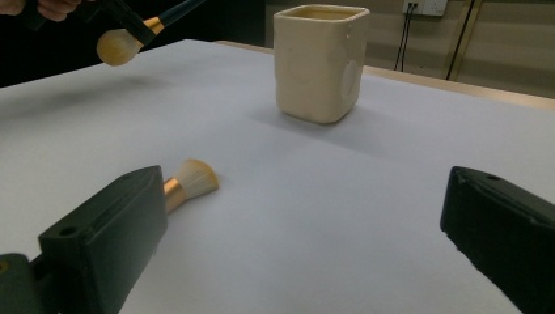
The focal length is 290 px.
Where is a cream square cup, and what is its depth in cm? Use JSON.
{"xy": [321, 30], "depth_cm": 25.7}
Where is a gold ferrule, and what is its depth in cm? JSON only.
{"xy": [176, 195], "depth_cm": 21.2}
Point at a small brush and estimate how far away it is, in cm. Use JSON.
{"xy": [118, 46], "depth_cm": 38.5}
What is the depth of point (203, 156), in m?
0.28
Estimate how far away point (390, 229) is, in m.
0.20
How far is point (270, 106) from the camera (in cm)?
36.1
